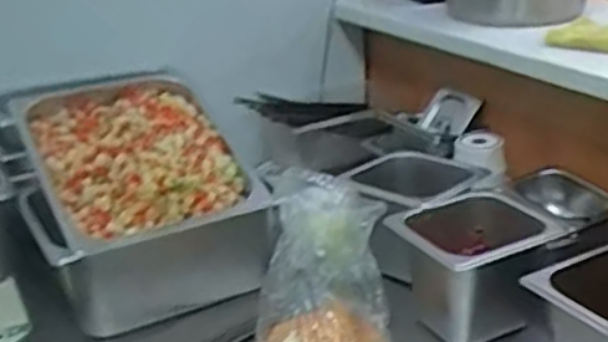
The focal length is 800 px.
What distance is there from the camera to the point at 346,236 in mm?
1017

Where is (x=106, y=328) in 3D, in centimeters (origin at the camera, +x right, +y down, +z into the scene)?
(-26.2, 21.1, 107.8)

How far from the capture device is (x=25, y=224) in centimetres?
116.5

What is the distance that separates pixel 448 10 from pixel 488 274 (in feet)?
1.947

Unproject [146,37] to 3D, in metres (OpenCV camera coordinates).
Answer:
(-0.247, -0.209, 1.286)

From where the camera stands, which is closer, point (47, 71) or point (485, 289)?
point (485, 289)

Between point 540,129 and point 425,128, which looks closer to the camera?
point 540,129

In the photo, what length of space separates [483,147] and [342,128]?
11.64 inches

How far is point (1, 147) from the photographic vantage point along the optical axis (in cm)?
121.2

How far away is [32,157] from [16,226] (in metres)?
0.102

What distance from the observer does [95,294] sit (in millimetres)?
1046

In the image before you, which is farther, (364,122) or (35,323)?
(364,122)

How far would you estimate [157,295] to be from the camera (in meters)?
1.087

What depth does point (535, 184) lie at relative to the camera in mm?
1205

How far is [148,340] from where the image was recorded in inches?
43.09

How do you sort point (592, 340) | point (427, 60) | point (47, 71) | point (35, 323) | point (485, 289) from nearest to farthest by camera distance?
point (592, 340), point (485, 289), point (35, 323), point (47, 71), point (427, 60)

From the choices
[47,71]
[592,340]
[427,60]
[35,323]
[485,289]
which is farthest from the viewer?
[427,60]

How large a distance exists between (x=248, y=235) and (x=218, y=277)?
0.072 metres

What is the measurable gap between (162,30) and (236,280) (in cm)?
42.9

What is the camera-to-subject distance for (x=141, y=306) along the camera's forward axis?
1080 mm

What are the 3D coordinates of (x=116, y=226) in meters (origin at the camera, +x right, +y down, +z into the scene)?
(-0.240, 0.072, 1.043)

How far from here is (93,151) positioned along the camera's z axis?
1.131 m

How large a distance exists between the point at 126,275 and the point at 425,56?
2.208 feet
